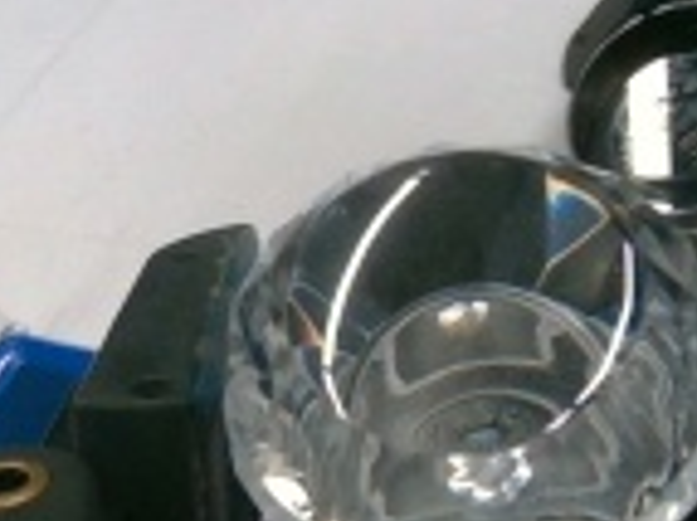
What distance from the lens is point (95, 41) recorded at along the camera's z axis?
42.1 centimetres

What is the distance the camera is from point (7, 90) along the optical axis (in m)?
0.405

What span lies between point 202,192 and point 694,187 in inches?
6.40

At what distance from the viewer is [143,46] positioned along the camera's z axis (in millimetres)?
414

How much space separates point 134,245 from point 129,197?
2.5cm

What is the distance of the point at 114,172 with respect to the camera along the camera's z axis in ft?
1.181

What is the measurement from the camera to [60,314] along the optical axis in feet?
1.031

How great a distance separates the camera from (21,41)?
0.428 meters

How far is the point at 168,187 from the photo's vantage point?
35.0 centimetres

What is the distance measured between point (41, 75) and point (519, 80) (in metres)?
0.177

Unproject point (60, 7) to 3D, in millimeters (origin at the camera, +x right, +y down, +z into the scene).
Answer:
(-115, -100, 442)

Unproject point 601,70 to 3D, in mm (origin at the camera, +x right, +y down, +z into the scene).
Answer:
(62, -46, 262)

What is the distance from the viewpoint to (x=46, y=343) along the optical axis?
284 mm

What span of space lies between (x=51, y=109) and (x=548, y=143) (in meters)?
0.178
